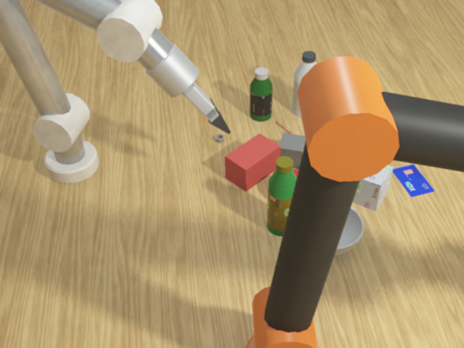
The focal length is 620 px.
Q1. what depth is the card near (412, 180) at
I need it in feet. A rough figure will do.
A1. roughly 4 ft

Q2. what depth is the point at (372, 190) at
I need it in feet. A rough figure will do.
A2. roughly 4 ft

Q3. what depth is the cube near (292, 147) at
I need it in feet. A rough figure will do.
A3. roughly 4 ft

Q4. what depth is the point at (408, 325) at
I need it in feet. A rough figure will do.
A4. roughly 3 ft

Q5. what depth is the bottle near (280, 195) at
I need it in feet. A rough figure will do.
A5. roughly 4 ft

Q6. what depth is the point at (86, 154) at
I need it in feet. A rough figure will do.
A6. roughly 4 ft

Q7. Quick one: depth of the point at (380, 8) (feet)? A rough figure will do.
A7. roughly 6 ft

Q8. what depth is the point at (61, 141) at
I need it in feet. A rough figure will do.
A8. roughly 4 ft

